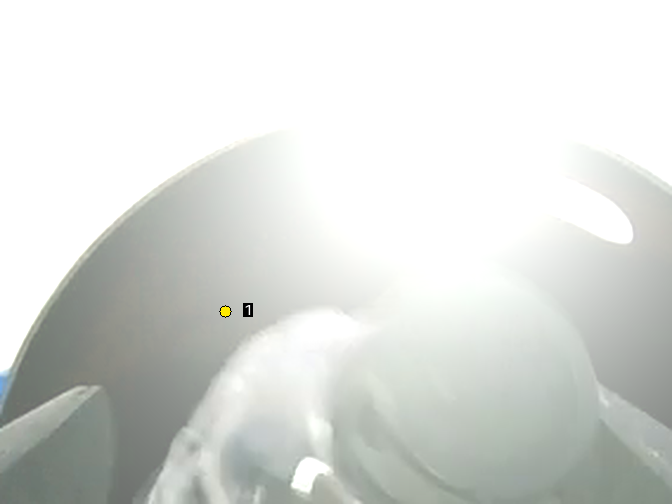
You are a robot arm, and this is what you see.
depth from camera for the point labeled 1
Approximately 283 mm.
